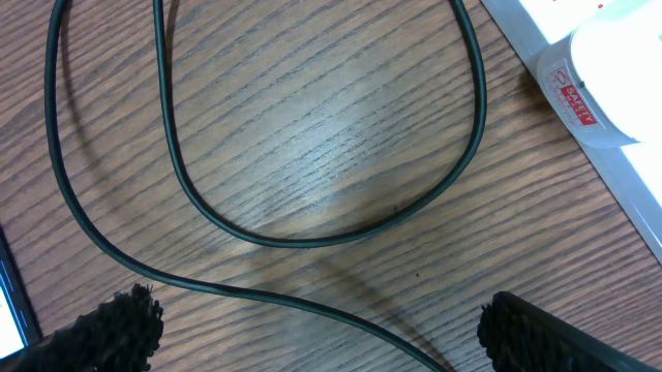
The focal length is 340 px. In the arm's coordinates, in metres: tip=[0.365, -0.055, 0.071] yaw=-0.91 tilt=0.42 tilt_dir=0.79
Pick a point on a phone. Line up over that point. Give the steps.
Phone: at (19, 329)
Spot straight below the gripper: (336, 248)
Offset right in the picture ≈ -0.172 m
Offset up in the picture ≈ -0.046 m
Picture right, in the arm's axes = (cos(yaw), sin(yaw)) = (cos(-0.91), sin(-0.91)) = (0.614, -0.790)
Picture up, in the arm's axes = (-sin(yaw), cos(yaw)) = (0.790, 0.614)
Move = offset right · picture right + offset up · picture up = -0.172 · (0.614, -0.790) + (-0.046) · (0.790, 0.614) = (-0.142, 0.108) m
Goal = tip + move = (0.365, -0.055) + (-0.142, 0.108) = (0.223, 0.053) m
Distance to move = √((-0.142)² + 0.108²) = 0.178 m
Lined up before the move (within 0.02 m)? 0.178 ≥ 0.02, so no
